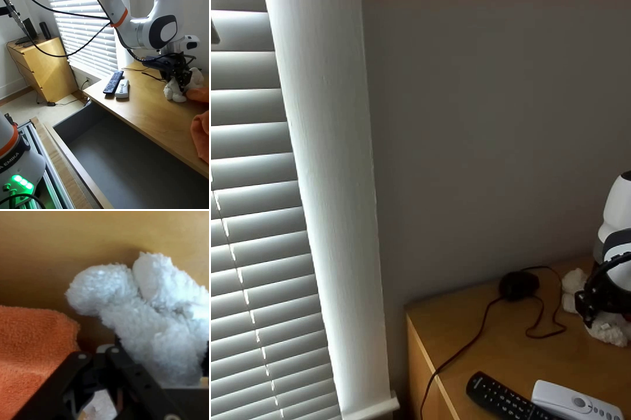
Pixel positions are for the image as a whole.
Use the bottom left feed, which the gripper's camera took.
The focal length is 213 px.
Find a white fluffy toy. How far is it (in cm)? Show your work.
Location: (144, 318)
Edge pixels: (101, 265), (205, 356)
Size in pixels = sqrt((205 - 101)**2 + (356 - 265)**2) = 138 px
Actual size ~ 8.9 cm
Depth = focal length * actual size / size in pixels = 213 * 8.9 / 138 = 13.7 cm
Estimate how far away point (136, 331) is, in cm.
12.9
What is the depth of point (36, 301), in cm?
18.5
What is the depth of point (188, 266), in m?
0.16
